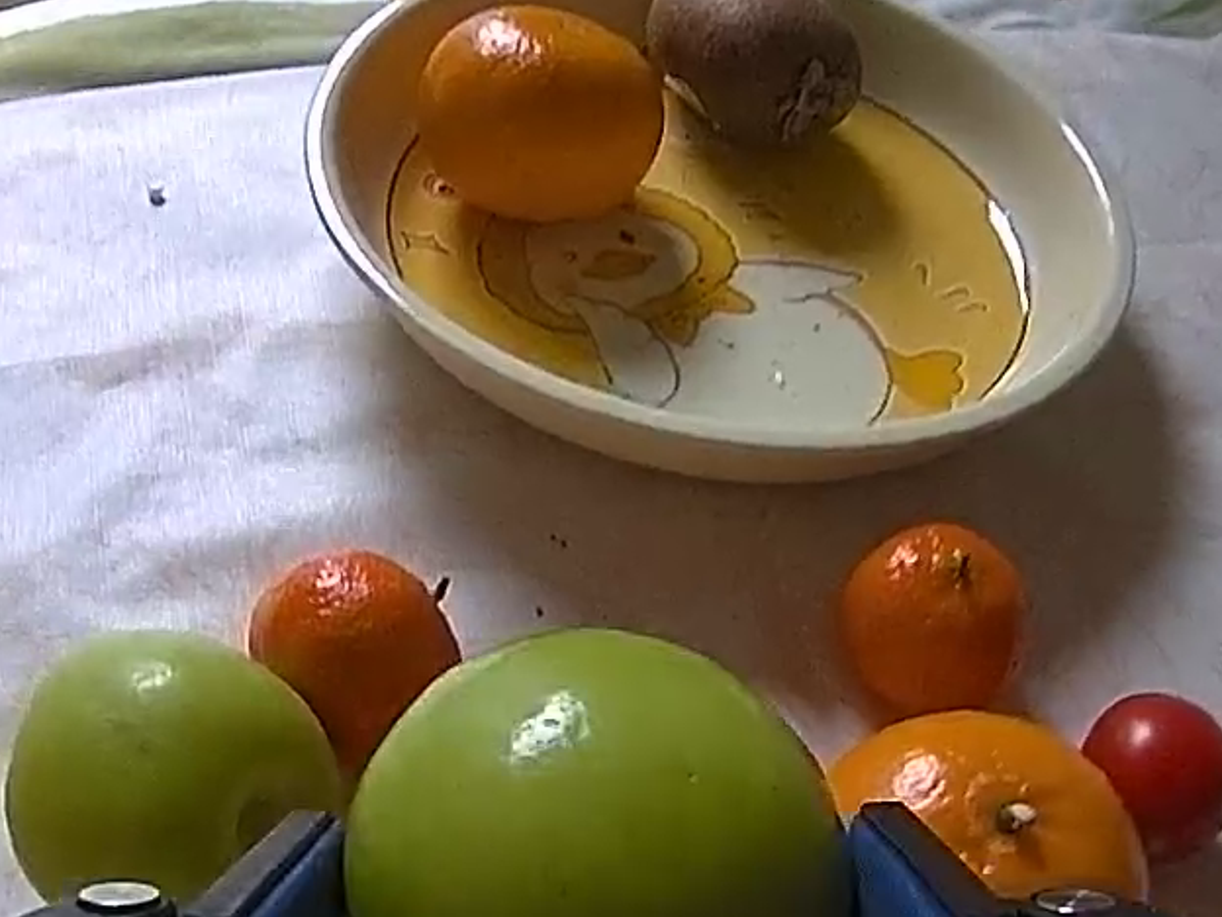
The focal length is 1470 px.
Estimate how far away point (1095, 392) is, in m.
0.351
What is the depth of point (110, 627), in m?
0.274
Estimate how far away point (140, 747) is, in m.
0.207
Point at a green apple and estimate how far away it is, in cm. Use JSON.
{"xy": [596, 878], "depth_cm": 12.5}
